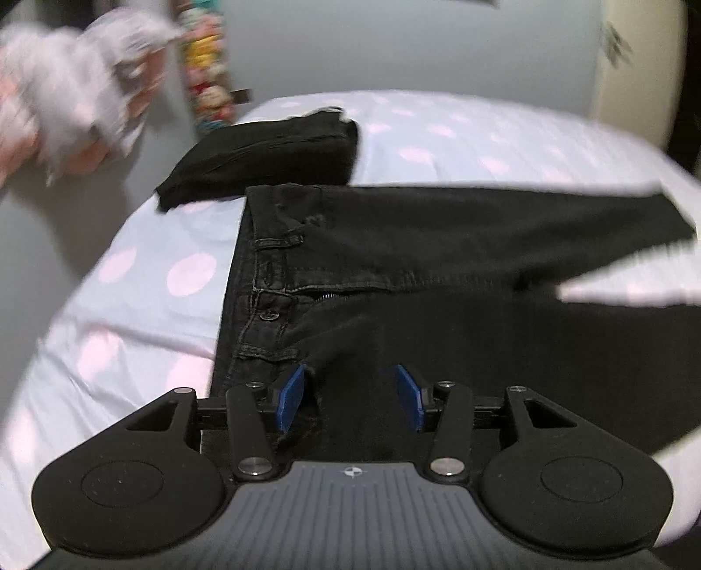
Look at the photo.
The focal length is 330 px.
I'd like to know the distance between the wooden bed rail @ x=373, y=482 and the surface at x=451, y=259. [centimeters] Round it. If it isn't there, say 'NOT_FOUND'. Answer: NOT_FOUND
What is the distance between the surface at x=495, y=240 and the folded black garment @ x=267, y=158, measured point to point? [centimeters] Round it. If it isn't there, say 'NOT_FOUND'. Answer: 33
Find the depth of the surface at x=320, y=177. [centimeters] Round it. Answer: 46
